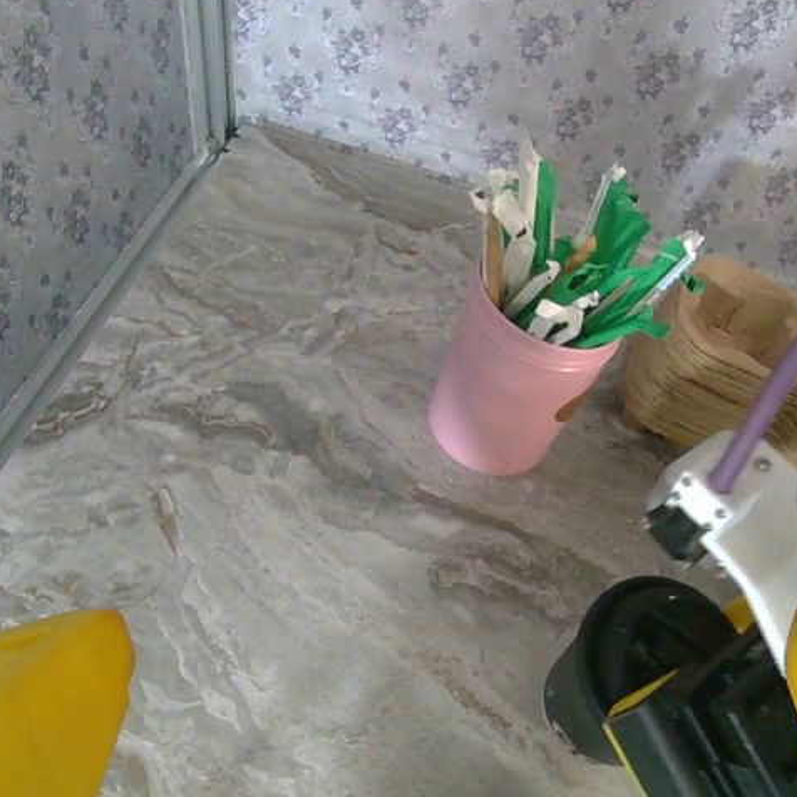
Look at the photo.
To slide the pink cup toward the brown cup carrier, which way do I push it, left or right, from the camera's view?
right
To drag the brown cup carrier away from the centre of the photo, which way should it be pulled, right or left?
right
